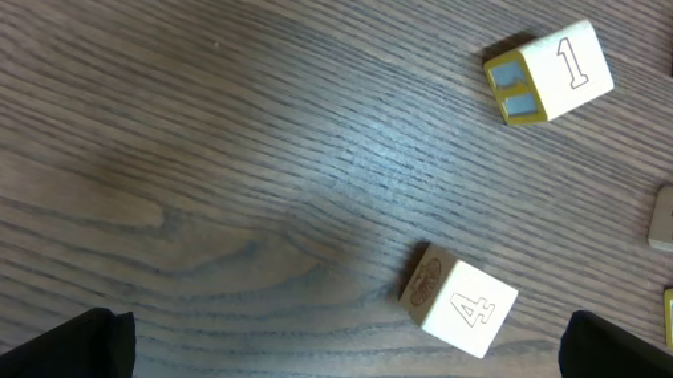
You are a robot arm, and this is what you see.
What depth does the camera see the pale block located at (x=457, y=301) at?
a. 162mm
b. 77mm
a
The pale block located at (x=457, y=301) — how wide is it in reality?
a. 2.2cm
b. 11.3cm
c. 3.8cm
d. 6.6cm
c
